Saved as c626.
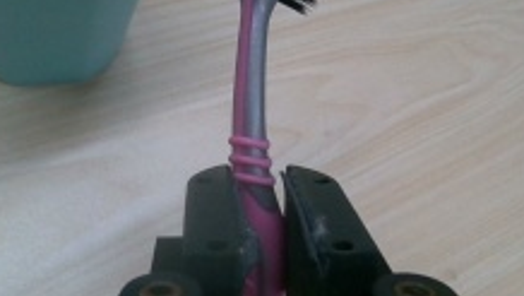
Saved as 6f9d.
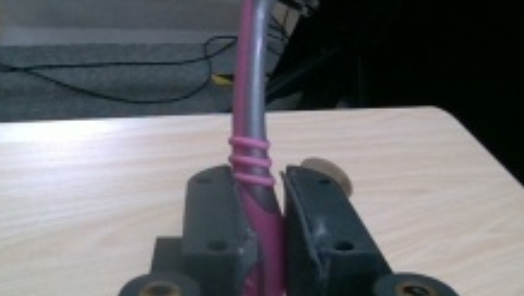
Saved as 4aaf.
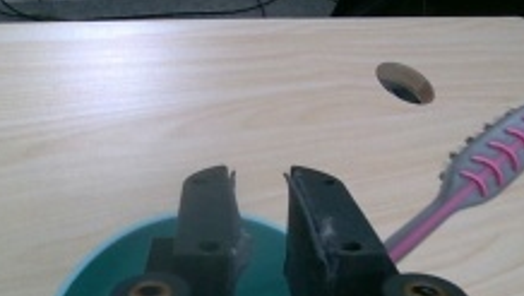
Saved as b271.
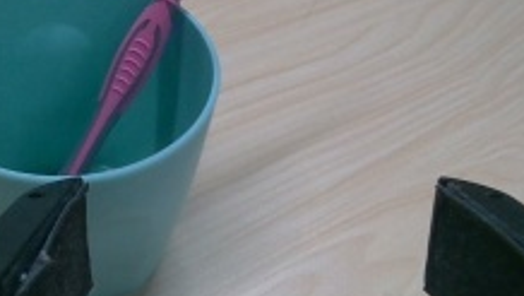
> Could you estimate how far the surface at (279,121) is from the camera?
It's 291 millimetres away.
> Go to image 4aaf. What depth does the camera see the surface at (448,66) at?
Somewhere near 464 millimetres.
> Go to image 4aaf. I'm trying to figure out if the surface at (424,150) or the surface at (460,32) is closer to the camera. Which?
The closer one is the surface at (424,150).
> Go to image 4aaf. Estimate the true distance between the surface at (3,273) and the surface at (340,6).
1495 millimetres or so.
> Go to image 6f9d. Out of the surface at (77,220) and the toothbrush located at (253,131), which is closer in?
The toothbrush located at (253,131) is nearer.
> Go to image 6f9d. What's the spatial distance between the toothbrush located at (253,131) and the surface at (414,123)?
My estimate is 508 millimetres.
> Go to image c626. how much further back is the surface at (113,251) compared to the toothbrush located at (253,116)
The surface at (113,251) is farther by 88 millimetres.
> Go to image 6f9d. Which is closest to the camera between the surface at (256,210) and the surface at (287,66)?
Should be the surface at (256,210).
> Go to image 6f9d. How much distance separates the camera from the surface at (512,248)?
485 millimetres or so.
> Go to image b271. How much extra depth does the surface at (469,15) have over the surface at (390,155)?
Something like 112 millimetres.
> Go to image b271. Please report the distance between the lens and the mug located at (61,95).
The mug located at (61,95) sits about 199 millimetres away.
